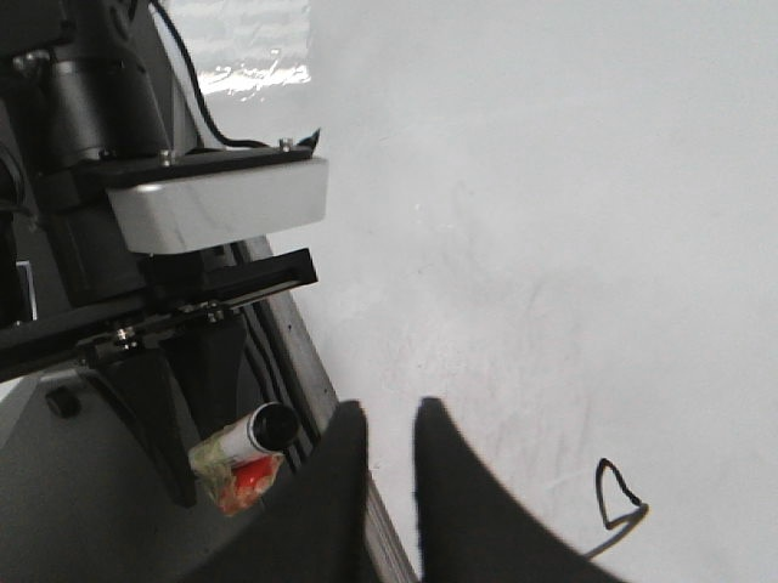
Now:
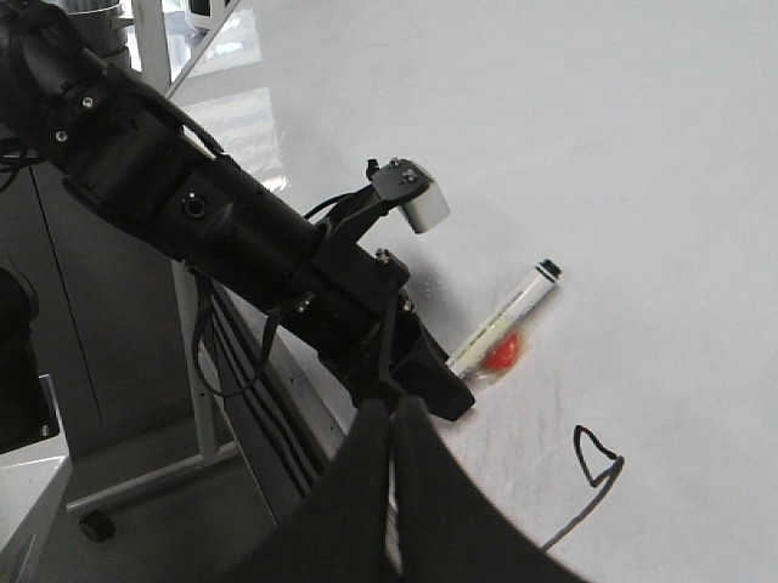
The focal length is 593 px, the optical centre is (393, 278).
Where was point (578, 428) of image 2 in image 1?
[603, 461]
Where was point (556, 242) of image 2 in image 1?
[619, 246]
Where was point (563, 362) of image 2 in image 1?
[600, 385]
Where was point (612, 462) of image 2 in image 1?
[634, 507]
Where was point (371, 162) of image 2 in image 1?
moved
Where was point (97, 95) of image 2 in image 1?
moved
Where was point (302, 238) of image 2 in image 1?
moved
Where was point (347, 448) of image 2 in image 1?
on the gripper
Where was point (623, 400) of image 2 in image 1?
[661, 444]
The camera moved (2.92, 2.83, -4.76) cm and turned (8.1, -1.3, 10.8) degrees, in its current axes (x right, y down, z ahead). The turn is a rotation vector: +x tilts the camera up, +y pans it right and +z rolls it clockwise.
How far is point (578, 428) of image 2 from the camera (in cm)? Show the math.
In image 1: (603, 461)
Lens distortion: small
Without the rotation = (603, 461) rotated by (-8.1, 1.3, -10.8) degrees = (670, 512)
Disparity in x = 670 - 578 = 92 px
Pixels from centre = 670 - 393 = 277 px
Depth = (focal length * move right - pixels from centre * move ahead) / disparity = (593 * 2.92 - 277 * (-4.76)) / 92 = (1731.56 - (-1318.52)) / 92 = 3050.08 / 92 = 33.2 cm
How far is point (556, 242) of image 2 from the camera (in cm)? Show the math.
In image 1: (619, 246)
Lens distortion: small
Without the rotation = (619, 246) rotated by (-8.1, 1.3, -10.8) degrees = (632, 286)
Disparity in x = 632 - 556 = 76 px
Pixels from centre = 632 - 393 = 239 px
Depth = (focal length * move right - pixels from centre * move ahead) / disparity = (593 * 2.92 - 239 * (-4.76)) / 76 = (1731.56 - (-1137.64)) / 76 = 2869.2 / 76 = 37.8 cm
